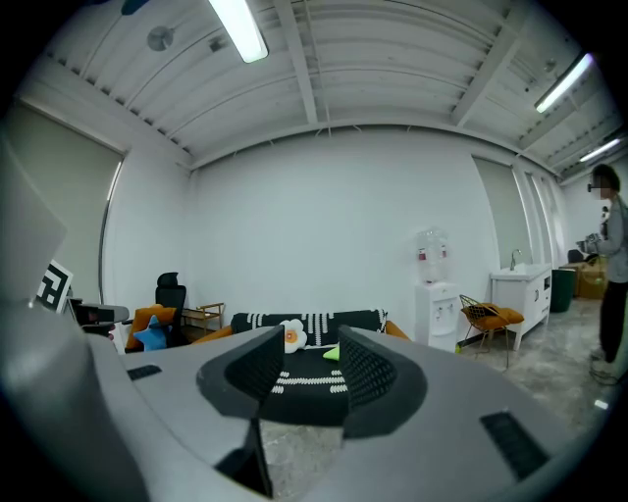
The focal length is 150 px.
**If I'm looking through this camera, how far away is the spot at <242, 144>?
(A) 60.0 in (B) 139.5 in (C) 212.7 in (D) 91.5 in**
A

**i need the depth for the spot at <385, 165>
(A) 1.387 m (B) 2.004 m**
A

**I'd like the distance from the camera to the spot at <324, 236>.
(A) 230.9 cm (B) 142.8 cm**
B

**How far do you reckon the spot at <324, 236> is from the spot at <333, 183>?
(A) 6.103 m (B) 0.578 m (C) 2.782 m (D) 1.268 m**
B

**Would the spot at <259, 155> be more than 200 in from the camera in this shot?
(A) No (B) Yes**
A

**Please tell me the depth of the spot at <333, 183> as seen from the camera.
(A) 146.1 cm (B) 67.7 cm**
A

